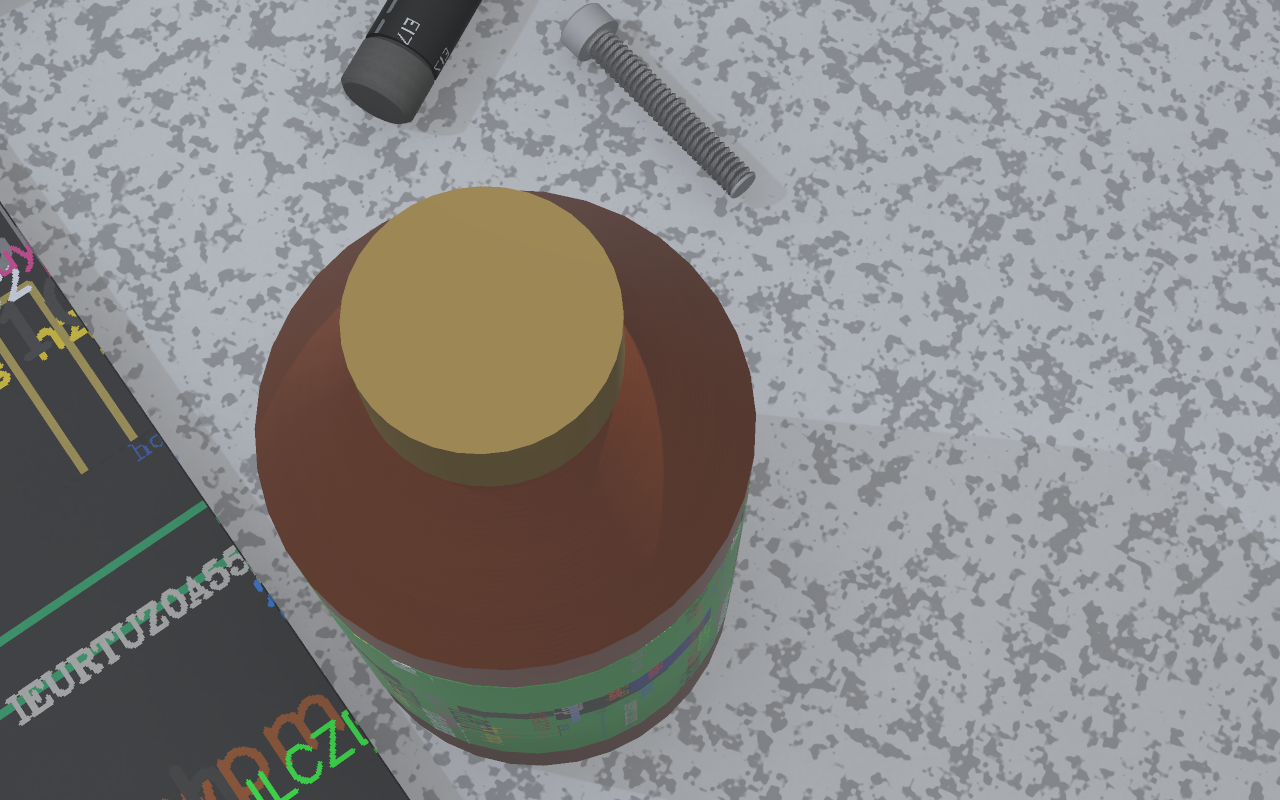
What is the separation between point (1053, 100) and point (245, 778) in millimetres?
178

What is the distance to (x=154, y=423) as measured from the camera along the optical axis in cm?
34.8

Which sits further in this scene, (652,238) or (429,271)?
(652,238)

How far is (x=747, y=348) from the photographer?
35.1 centimetres

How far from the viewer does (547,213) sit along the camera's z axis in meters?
0.224

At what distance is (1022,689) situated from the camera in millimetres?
334

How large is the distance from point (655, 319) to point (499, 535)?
0.032 metres

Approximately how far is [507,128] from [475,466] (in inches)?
6.00

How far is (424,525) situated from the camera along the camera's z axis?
236 millimetres

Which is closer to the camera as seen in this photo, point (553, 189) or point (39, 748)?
point (39, 748)

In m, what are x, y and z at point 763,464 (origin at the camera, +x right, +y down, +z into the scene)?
(0.020, 0.011, 0.345)

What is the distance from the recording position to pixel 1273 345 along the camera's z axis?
35.1 cm

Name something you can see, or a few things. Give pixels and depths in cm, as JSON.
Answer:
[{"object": "bolt", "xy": [653, 96], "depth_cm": 35.8}]

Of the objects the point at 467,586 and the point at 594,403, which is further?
the point at 467,586

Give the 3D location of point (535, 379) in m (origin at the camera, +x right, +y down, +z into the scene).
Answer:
(-0.011, -0.002, 0.219)

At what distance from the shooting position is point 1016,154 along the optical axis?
1.185 feet

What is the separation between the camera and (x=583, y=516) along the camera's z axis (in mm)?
237

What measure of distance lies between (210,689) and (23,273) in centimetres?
7.7
